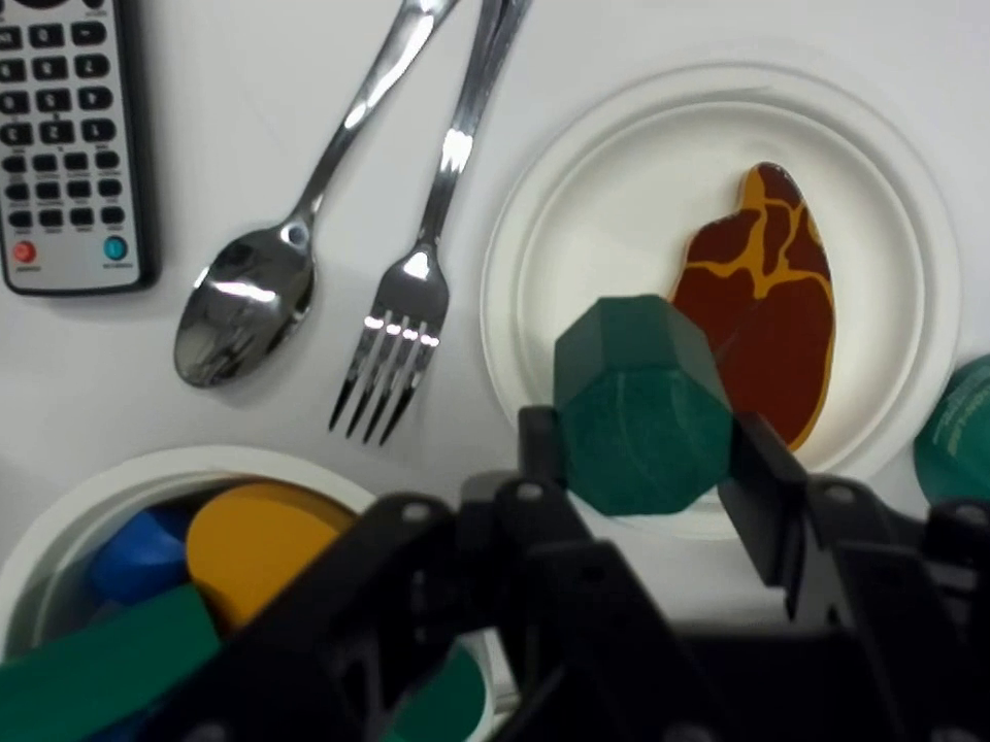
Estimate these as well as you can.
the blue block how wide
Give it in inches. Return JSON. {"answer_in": 1.1}
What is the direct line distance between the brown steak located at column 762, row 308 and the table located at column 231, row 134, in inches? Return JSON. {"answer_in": 7.3}
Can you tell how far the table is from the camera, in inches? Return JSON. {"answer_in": 10.1}
